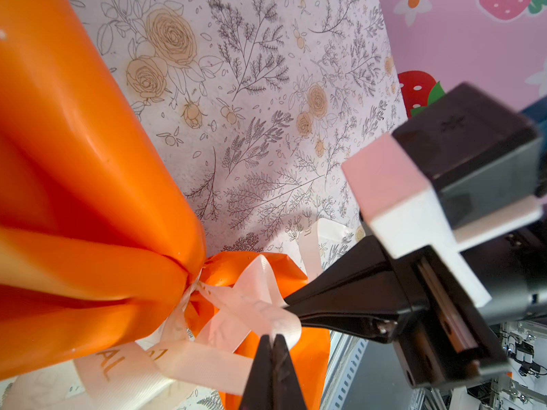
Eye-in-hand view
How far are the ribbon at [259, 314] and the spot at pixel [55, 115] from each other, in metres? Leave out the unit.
0.100
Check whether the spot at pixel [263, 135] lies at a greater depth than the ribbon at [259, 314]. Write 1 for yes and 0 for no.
1
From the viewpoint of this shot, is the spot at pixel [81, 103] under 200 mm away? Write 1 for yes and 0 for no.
1
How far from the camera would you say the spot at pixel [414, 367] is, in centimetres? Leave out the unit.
13.4
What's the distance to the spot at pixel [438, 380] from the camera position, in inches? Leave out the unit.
4.6
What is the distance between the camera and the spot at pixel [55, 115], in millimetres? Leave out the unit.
68
